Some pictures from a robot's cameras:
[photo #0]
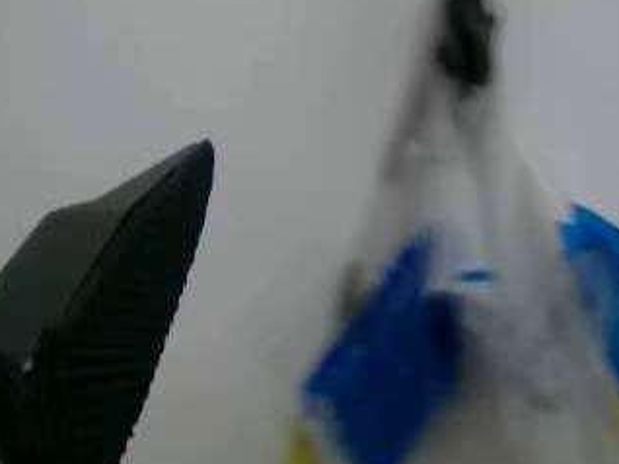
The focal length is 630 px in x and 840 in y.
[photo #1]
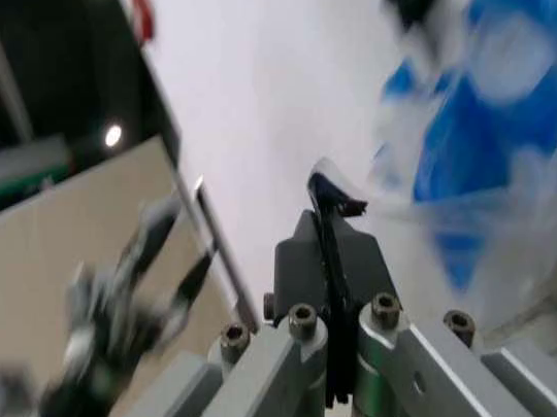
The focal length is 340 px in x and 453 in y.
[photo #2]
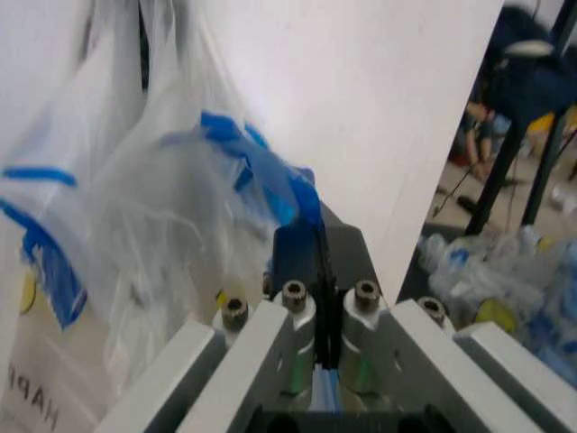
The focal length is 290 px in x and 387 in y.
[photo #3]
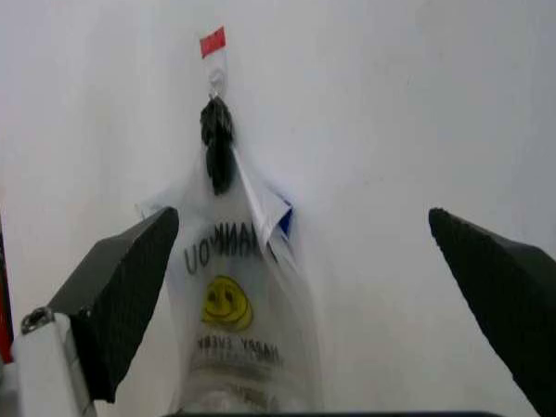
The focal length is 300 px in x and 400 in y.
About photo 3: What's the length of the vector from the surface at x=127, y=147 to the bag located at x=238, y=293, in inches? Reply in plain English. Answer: The distance separating the surface at x=127, y=147 and the bag located at x=238, y=293 is roughly 12.9 inches.
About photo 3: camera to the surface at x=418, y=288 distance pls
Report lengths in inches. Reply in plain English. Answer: The depth of the surface at x=418, y=288 is 15.1 inches.
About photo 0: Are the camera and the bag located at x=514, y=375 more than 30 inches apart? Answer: No
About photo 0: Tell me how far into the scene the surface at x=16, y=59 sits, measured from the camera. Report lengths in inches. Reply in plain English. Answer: From the lens, the surface at x=16, y=59 is about 13.0 inches away.
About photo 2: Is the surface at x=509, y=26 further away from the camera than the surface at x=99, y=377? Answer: Yes
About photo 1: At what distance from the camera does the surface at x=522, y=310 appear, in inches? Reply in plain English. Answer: Measured from the camera, the surface at x=522, y=310 is 13.8 inches away.
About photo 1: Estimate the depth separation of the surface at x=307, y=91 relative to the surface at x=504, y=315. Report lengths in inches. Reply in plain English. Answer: The distance from the camera to the surface at x=307, y=91 exceeds that to the surface at x=504, y=315 by 7.7 inches.
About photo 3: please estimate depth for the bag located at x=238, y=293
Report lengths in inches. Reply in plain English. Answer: Seen from the camera, the bag located at x=238, y=293 lies at a depth of 19.0 inches.
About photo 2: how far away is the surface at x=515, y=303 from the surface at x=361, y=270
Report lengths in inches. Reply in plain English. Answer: The Euclidean distance from the surface at x=361, y=270 to the surface at x=515, y=303 measures 39.7 inches.
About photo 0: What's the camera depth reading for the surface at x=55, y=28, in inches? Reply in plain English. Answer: From where the picture was taken, the surface at x=55, y=28 is about 13.1 inches away.
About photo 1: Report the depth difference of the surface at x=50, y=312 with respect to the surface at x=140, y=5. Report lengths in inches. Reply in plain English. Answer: From the camera, the surface at x=50, y=312 is more distant than the surface at x=140, y=5 by 37.4 inches.
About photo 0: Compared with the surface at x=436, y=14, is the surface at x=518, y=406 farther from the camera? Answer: No
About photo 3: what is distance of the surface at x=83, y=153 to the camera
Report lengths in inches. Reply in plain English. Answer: Seen from the camera, the surface at x=83, y=153 lies at a depth of 25.9 inches.
